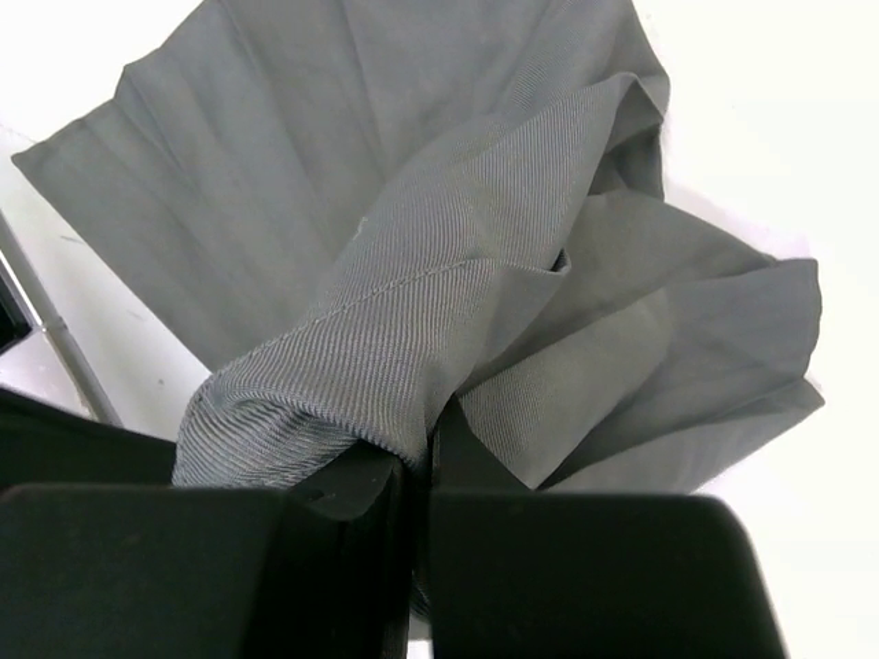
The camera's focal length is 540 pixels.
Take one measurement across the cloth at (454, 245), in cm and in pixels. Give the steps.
True span ≈ 41.2 cm
Edge pixels: (92, 245), (745, 245)
Span in the image = 745 - 92 = 653 px
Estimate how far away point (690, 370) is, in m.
0.302
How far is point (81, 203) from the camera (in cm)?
36.1
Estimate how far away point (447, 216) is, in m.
0.150
